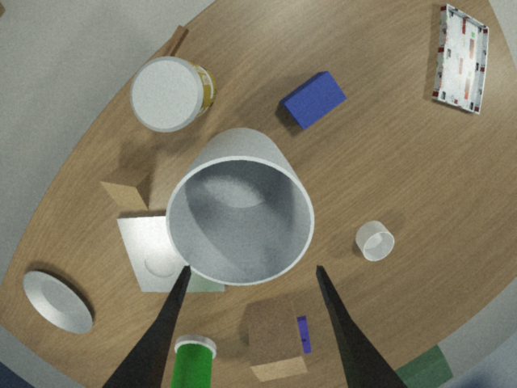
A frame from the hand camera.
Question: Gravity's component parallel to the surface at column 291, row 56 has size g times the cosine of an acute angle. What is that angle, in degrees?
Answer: 90

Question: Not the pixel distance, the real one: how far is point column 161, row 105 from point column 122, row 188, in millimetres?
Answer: 154

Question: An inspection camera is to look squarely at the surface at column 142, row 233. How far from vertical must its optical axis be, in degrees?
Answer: 0

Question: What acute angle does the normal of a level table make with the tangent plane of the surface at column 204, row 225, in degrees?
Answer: 2

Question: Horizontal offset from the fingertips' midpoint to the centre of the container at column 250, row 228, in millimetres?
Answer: 11

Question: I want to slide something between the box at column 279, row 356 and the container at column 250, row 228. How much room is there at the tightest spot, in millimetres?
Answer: 181

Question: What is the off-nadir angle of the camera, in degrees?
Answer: 23

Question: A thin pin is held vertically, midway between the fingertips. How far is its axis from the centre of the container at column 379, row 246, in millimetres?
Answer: 233

